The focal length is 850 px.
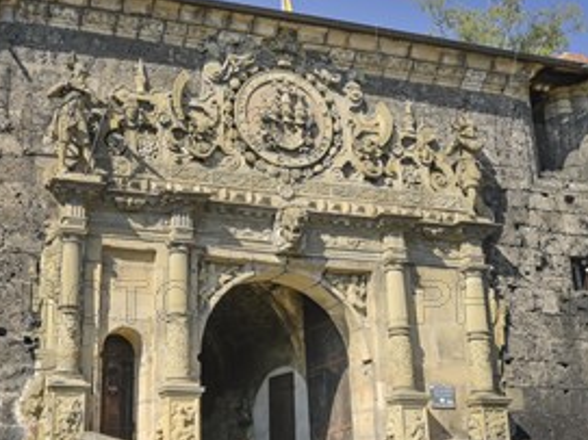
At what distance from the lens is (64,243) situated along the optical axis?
38.6ft

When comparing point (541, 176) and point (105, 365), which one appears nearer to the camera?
point (105, 365)

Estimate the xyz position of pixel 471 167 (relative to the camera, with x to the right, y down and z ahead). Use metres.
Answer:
(2.98, -0.90, 14.92)

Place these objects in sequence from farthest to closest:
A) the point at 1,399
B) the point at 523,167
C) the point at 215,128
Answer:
the point at 523,167 > the point at 215,128 > the point at 1,399

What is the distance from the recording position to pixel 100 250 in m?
12.2

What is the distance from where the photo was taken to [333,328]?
48.6ft

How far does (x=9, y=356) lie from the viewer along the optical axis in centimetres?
1132

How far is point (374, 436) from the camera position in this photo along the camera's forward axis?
1356cm

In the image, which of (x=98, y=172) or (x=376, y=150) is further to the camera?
(x=376, y=150)

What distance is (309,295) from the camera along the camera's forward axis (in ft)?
47.2

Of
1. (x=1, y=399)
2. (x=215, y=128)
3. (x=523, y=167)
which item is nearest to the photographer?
(x=1, y=399)

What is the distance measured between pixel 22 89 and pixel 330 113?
5.11m

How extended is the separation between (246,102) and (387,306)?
3.98 metres

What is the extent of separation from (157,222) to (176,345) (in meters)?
1.88

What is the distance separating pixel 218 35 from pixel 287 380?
657 centimetres

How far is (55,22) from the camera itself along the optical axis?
13.0 metres

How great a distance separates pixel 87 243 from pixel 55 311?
1098mm

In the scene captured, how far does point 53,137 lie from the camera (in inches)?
485

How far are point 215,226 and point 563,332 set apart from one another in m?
6.45

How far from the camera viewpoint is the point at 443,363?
14113 millimetres

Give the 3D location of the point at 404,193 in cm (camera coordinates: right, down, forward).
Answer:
(182, -44, 1455)

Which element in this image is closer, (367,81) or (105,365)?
(105,365)

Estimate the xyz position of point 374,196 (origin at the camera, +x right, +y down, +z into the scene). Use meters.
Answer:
(1.30, -0.40, 14.31)
